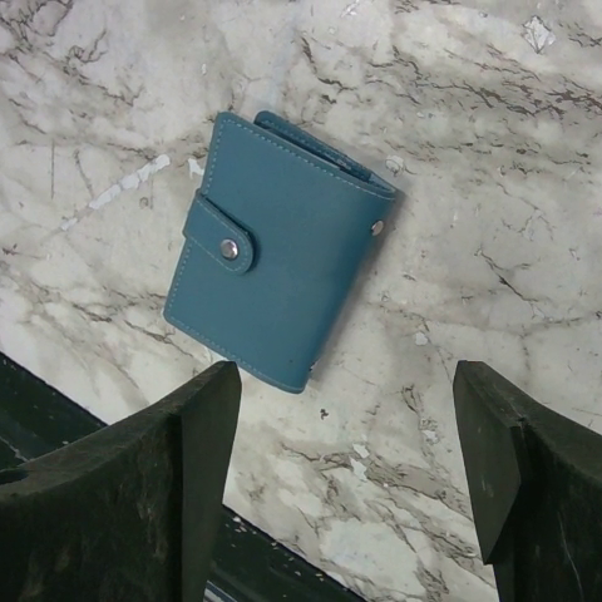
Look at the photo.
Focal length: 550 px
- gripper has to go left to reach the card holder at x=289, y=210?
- Yes.
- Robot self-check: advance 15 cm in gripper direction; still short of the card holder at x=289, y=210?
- No.
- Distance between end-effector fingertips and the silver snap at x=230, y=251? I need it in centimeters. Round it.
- About 11 cm.
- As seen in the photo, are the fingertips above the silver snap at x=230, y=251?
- No.
